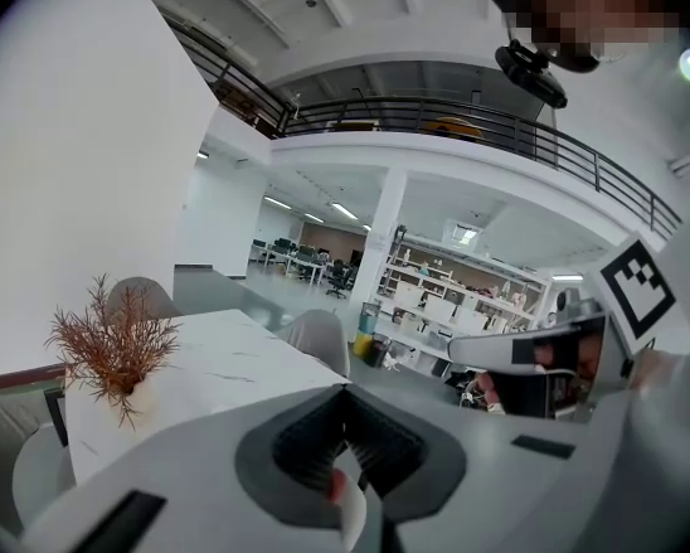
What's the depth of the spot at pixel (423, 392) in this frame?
~173 centimetres

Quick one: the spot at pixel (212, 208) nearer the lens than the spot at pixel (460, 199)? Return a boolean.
false

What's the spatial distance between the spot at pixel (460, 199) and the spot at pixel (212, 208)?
~469 centimetres

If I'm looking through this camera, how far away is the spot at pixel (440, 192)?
~276 centimetres

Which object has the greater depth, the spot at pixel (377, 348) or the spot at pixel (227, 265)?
the spot at pixel (227, 265)

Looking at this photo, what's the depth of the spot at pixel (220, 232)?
~378 centimetres

